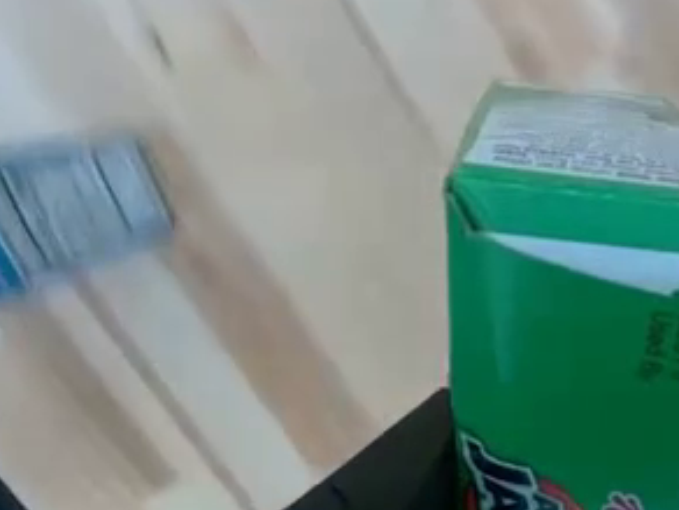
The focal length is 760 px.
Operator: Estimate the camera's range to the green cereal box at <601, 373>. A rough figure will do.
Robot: 7 cm
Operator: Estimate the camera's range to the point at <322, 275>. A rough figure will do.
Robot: 35 cm
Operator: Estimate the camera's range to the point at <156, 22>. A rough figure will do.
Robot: 34 cm
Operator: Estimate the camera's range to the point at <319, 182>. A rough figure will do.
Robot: 34 cm
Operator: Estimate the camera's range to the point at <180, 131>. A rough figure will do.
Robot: 35 cm
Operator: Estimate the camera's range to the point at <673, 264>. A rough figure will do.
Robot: 6 cm
